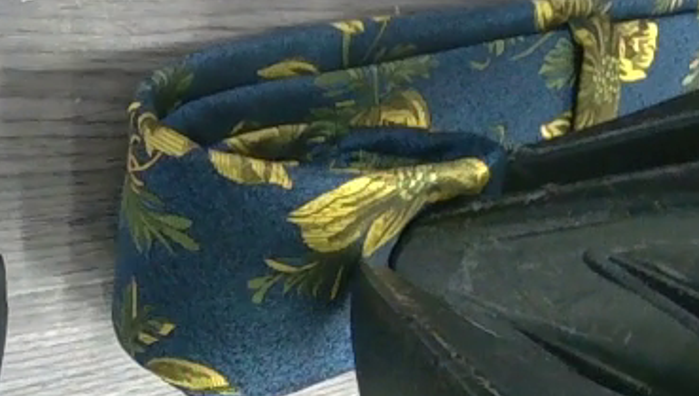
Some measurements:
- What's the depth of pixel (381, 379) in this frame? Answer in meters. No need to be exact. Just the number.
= 0.13
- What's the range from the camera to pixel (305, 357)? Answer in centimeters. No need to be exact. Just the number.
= 15
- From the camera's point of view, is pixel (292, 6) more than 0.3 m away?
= no
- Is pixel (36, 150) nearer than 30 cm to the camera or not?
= yes
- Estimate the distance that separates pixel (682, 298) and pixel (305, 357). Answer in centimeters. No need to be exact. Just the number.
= 6
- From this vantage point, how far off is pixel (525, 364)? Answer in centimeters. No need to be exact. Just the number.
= 10
